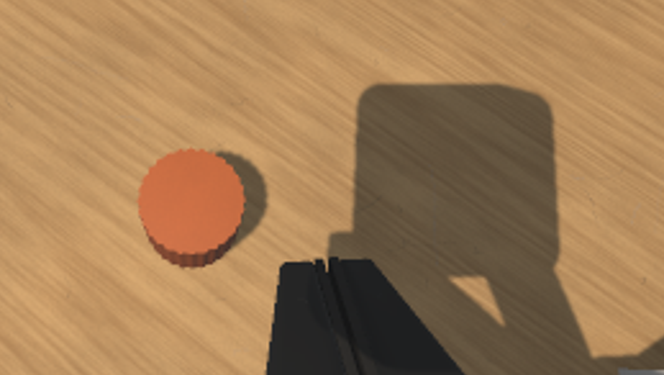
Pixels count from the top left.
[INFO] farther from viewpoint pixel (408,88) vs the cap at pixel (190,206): Pixel (408,88).
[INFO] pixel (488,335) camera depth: 0.192 metres.
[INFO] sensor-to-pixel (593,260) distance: 0.202 metres.
